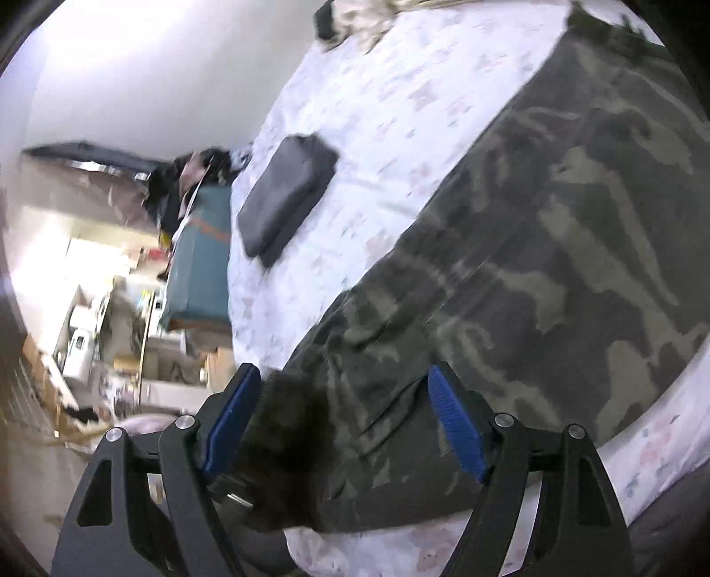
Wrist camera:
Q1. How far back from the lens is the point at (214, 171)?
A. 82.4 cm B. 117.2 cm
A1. B

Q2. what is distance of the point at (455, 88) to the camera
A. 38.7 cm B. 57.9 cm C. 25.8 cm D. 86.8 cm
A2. C

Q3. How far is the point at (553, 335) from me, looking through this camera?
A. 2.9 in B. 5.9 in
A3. B

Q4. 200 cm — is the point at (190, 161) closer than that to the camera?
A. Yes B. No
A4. A

